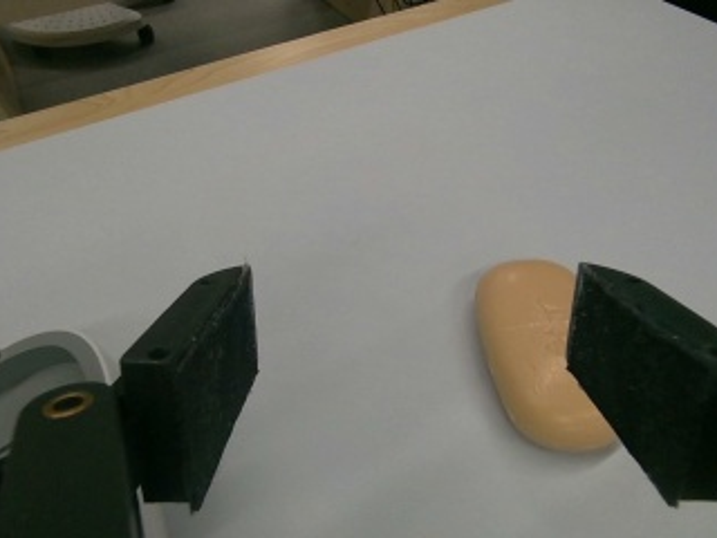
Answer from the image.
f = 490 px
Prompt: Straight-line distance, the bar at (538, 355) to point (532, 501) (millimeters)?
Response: 56 millimeters

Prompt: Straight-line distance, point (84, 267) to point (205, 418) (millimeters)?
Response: 228 millimeters

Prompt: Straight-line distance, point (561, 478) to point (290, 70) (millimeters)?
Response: 344 millimeters

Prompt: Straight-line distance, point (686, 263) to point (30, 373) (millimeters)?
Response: 311 millimeters

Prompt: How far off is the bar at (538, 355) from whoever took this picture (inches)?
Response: 7.8 inches

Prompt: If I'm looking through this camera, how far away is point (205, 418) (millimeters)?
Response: 75 millimeters

